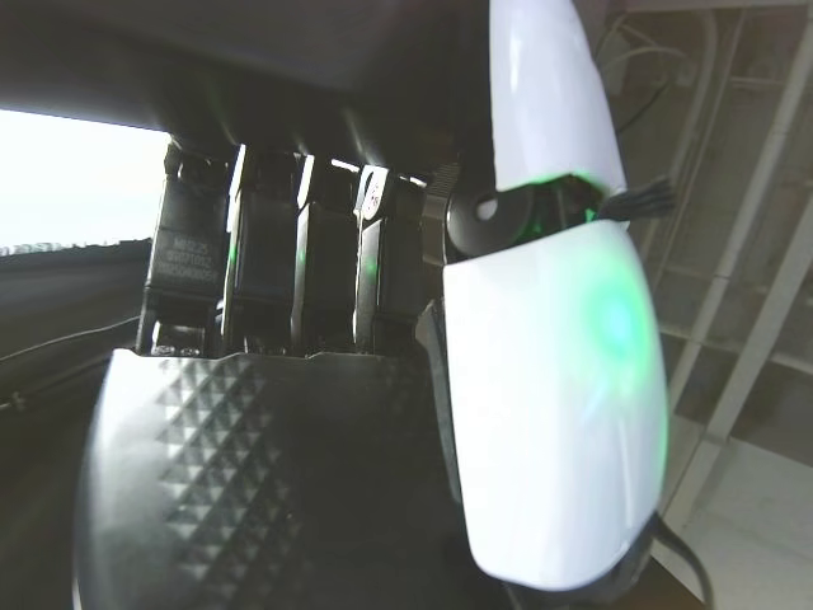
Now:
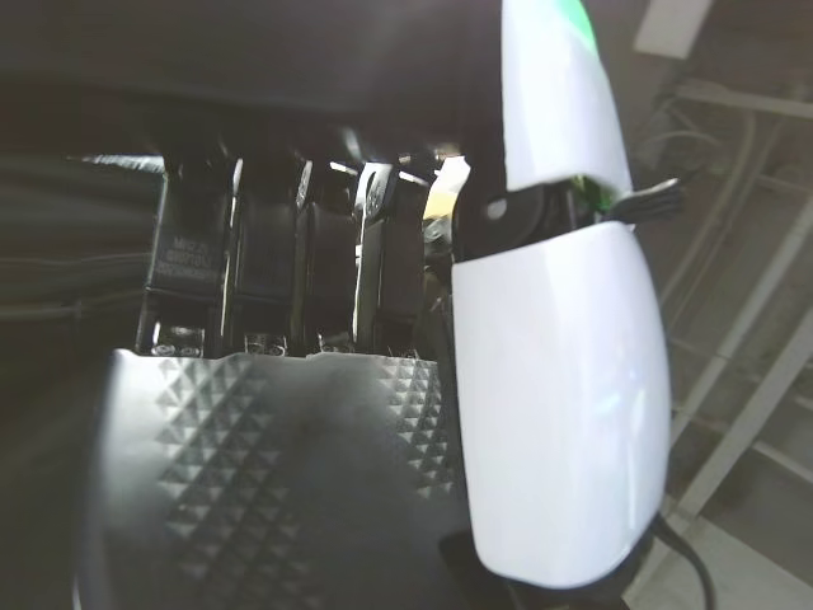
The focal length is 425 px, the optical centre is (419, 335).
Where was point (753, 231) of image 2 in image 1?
[734, 138]
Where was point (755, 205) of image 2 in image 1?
[731, 110]
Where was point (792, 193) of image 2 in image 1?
[767, 89]
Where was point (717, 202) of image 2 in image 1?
[690, 116]
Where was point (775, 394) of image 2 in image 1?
[785, 303]
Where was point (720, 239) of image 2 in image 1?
[701, 153]
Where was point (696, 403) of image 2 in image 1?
[705, 328]
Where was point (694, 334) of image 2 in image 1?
[692, 257]
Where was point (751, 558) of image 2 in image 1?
[789, 468]
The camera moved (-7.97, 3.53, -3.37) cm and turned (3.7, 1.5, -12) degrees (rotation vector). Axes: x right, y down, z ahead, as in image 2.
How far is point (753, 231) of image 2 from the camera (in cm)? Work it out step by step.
In image 1: (734, 138)
Lens distortion: too large to triangulate
Estimated depth ~ 192.5 cm
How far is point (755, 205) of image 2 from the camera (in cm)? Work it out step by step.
In image 1: (731, 110)
Lens distortion: too large to triangulate
Estimated depth ~ 186.5 cm
